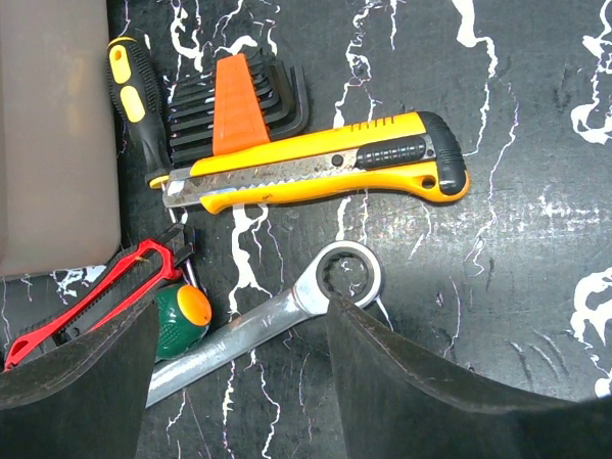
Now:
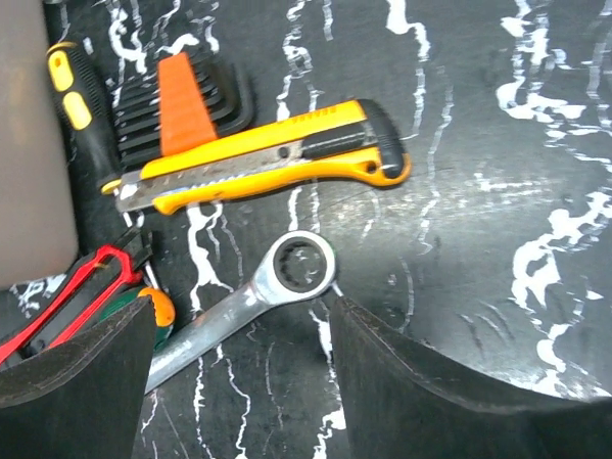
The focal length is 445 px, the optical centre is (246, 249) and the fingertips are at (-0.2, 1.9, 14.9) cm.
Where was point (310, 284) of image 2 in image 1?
[353, 296]
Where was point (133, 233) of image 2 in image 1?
[177, 229]
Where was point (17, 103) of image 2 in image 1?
[75, 93]
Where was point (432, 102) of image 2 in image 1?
[497, 119]
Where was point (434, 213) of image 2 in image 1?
[490, 234]
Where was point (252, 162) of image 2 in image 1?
[304, 167]
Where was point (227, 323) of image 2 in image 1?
[263, 328]
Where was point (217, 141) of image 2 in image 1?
[269, 144]
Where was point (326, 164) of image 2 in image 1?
[380, 175]
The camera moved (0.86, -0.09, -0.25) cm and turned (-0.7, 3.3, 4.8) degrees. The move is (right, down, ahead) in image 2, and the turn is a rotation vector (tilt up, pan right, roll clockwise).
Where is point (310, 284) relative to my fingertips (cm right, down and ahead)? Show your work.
Same point in image 1: (353, 296)
Lens distortion: small
Without the rotation = (353, 296) rotated by (0.7, -3.3, -4.8) degrees = (329, 282)
Parallax in x = 329 - 310 = 19 px
Pixels from centre = 329 - 246 = 83 px
Depth = (focal length * move right - pixels from centre * move ahead) / parallax = (445 * 0.86 - 83 * (-0.25)) / 19 = (382.7 - (-20.75)) / 19 = 403.45 / 19 = 21.2 cm
Right of the camera = (x - centre x) * depth / focal length = (310 - 246) * 21.2 / 445 = 3.0 cm
Down from the camera = (y - centre y) * depth / focal length = (284 - 249) * 21.2 / 445 = 1.7 cm
Offset = (right, down, depth) - fingertips = (3.0, 1.7, 21.2) - (-0.2, 1.9, 14.9) = (3.2, -0.2, 6.3) cm
Is that point where the fingertips would close? no
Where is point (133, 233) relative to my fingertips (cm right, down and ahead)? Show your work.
Same point in image 1: (177, 229)
Lens distortion: small
Without the rotation = (177, 229) rotated by (0.7, -3.3, -4.8) degrees = (149, 230)
Parallax in x = 149 - 133 = 16 px
Pixels from centre = 149 - 246 = -97 px
Depth = (focal length * move right - pixels from centre * move ahead) / parallax = (445 * 0.86 - (-97) * (-0.25)) / 16 = (382.7 - 24.25) / 16 = 358.45 / 16 = 22.4 cm
Right of the camera = (x - centre x) * depth / focal length = (133 - 246) * 22.4 / 445 = -5.7 cm
Down from the camera = (y - centre y) * depth / focal length = (233 - 249) * 22.4 / 445 = -0.8 cm
Offset = (right, down, depth) - fingertips = (-5.7, -0.8, 22.4) - (-0.2, 1.9, 14.9) = (-5.5, -2.7, 7.5) cm
Is that point where the fingertips would close? no
